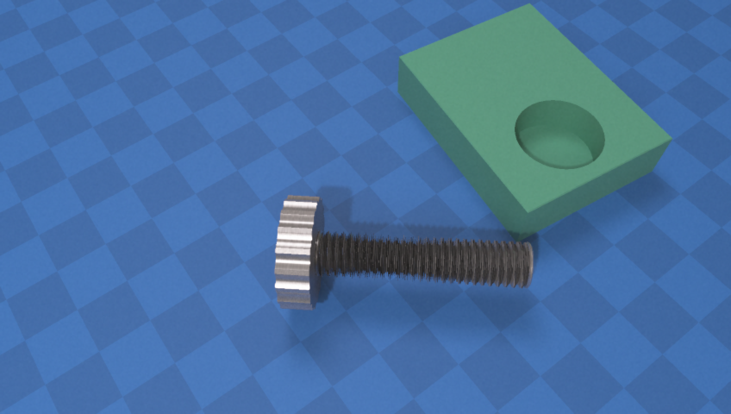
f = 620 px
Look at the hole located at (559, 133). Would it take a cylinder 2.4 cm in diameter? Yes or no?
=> Yes.
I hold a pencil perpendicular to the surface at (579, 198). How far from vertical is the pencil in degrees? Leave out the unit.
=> 90
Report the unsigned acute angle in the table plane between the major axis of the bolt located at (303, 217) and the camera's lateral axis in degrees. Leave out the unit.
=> 4
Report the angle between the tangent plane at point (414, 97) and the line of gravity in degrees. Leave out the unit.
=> 0
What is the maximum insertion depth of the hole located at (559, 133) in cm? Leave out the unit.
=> 1.9
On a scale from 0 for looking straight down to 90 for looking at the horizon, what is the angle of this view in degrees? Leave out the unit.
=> 33
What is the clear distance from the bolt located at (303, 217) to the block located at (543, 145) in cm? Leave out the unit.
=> 1.5
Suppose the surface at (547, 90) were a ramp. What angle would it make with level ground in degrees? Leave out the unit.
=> 0
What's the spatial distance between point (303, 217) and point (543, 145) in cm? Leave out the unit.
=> 13.7
